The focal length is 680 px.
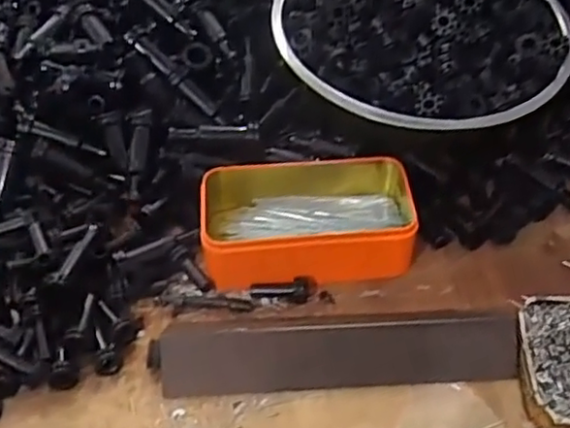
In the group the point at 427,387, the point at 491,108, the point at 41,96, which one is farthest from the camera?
the point at 41,96

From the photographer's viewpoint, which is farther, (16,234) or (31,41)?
(31,41)

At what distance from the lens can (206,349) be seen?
413 millimetres

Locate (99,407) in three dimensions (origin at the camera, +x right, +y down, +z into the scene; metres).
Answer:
(-0.112, 0.116, 0.408)

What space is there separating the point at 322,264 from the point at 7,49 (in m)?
0.299

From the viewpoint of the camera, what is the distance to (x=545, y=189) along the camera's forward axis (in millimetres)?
498

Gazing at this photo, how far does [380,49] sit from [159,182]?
0.188 m

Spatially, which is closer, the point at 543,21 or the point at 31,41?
the point at 543,21

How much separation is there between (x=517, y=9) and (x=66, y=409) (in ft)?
1.383

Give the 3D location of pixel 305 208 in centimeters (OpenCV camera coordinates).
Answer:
(1.5, -0.4, 50.1)

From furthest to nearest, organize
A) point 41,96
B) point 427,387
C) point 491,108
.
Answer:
point 41,96 → point 491,108 → point 427,387

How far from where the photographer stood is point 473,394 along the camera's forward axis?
410 mm

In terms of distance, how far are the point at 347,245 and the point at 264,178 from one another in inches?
3.40

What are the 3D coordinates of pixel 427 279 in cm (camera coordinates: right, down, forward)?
(9.9, 4.5, 46.3)

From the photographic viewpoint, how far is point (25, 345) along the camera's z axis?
426mm

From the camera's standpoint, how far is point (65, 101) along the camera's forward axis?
0.510 metres

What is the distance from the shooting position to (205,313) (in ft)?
1.486

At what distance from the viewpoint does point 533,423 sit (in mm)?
392

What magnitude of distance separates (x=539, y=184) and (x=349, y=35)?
181 mm

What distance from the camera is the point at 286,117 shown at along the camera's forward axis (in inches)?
21.81

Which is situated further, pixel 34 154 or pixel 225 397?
pixel 34 154

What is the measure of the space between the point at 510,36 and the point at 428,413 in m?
0.284

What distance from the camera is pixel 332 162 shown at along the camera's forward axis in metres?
0.492
